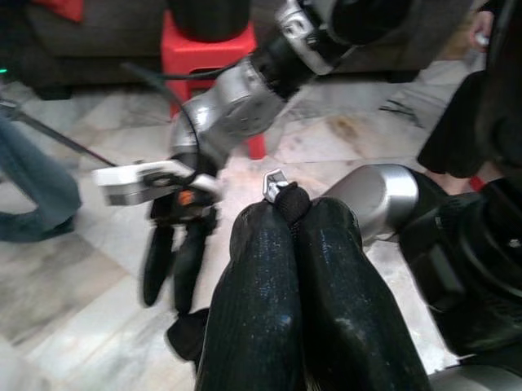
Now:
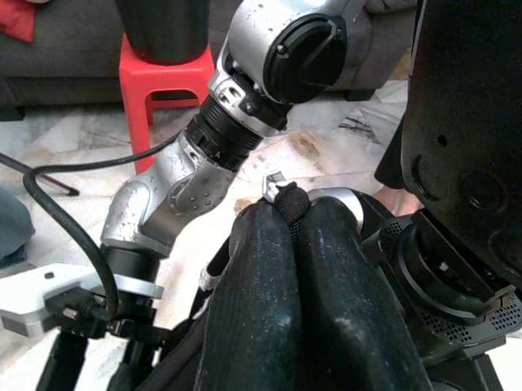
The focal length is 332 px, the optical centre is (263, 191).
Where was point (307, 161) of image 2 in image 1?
[345, 144]
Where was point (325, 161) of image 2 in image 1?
[364, 144]
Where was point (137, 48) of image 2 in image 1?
[180, 25]
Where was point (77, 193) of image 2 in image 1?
hidden
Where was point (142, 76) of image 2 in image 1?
[184, 54]
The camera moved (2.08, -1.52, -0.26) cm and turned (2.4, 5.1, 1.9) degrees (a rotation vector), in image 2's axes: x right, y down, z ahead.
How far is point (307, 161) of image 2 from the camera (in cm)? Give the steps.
In image 1: (345, 144)
Lens distortion: small
Without the rotation = (345, 144) rotated by (-2.4, -5.1, -1.9) degrees = (313, 157)
Parallax in x = 313 - 307 = 6 px, too small to triangulate
Depth ≈ 116.2 cm
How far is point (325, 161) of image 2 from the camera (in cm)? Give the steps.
In image 1: (364, 144)
Lens distortion: small
Without the rotation = (364, 144) rotated by (-2.4, -5.1, -1.9) degrees = (331, 156)
Parallax in x = 331 - 325 = 6 px, too small to triangulate
Depth ≈ 117.0 cm
